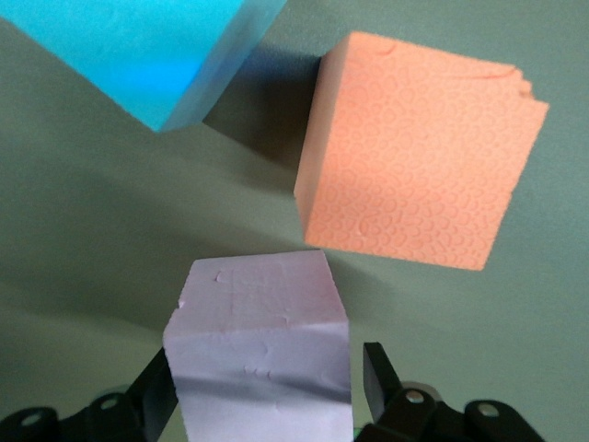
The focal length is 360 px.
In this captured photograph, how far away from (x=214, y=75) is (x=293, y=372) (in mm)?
103

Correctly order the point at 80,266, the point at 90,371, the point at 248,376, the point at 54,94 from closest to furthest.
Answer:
the point at 248,376
the point at 54,94
the point at 80,266
the point at 90,371

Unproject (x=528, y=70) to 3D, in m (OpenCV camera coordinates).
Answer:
(0.097, -0.064, 0.148)

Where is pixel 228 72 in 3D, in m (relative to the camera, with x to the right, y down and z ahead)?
(-0.025, -0.055, 0.130)

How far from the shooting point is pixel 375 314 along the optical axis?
0.607 feet

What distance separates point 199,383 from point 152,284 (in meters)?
0.068

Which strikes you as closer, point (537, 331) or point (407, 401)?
point (407, 401)

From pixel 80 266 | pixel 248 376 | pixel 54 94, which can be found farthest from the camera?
pixel 80 266

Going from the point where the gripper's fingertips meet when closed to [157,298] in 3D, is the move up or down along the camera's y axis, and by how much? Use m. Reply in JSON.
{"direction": "up", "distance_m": 0.022}

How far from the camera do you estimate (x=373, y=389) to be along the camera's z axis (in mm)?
133

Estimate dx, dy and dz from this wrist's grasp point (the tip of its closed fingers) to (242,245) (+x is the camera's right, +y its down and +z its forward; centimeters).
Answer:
(-1.5, -4.9, 0.5)

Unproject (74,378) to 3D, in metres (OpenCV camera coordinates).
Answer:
(-0.120, 0.085, 0.190)

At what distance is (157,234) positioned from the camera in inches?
6.51

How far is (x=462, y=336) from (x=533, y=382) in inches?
2.29

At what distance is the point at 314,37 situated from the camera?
14.0 centimetres

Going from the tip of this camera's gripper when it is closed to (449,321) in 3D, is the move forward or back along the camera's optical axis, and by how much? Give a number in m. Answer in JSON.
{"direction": "forward", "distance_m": 0.024}

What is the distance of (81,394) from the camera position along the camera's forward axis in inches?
7.64

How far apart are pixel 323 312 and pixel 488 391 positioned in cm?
14.8

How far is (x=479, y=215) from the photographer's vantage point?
0.350 feet

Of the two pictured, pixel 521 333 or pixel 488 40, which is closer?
pixel 488 40

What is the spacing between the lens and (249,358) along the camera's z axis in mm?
120

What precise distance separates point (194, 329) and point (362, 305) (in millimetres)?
93

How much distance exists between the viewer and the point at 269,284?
0.468ft

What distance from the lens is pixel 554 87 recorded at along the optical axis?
0.150 meters

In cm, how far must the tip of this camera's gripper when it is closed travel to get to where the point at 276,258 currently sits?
4.3

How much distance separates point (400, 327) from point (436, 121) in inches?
4.92

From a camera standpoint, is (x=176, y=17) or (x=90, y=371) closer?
(x=176, y=17)
